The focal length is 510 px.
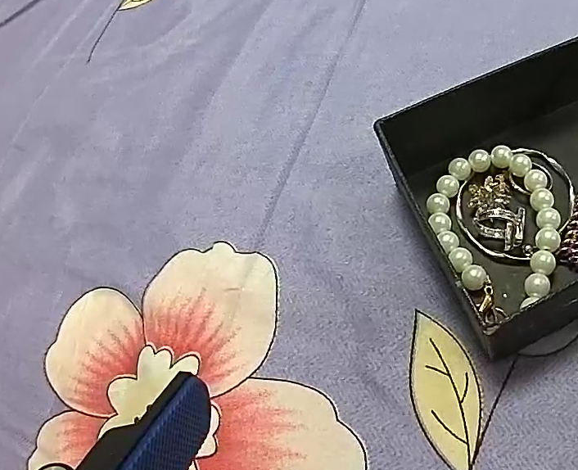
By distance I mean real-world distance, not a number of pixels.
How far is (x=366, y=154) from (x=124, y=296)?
132 mm

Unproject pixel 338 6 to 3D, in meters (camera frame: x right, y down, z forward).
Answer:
(0.025, -0.142, 0.290)

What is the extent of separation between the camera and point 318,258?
0.209m

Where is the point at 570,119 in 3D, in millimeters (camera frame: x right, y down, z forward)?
(126, -54, 198)

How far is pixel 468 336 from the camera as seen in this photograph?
0.569 ft

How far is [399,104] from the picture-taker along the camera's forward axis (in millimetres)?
236

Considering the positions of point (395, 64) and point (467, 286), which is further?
point (395, 64)

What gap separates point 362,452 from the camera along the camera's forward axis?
0.535 feet

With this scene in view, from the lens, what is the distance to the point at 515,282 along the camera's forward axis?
176mm

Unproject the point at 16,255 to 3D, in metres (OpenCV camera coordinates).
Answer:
(-0.167, 0.013, 0.272)

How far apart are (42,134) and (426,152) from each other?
0.267 m

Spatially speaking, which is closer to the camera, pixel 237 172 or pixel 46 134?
pixel 237 172

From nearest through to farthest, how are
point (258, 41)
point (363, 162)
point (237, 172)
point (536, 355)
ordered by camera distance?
1. point (536, 355)
2. point (363, 162)
3. point (237, 172)
4. point (258, 41)

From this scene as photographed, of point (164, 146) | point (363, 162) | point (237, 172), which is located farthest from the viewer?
point (164, 146)

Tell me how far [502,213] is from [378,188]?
5.8 cm

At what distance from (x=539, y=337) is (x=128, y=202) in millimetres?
209

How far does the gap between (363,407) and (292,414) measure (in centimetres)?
2.7

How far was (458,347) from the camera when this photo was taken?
0.173 m

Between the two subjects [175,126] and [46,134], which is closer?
[175,126]

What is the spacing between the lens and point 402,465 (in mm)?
157

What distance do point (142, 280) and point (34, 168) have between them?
5.69 inches

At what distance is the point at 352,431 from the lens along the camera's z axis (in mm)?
169

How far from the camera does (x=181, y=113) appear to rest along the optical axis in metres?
0.283
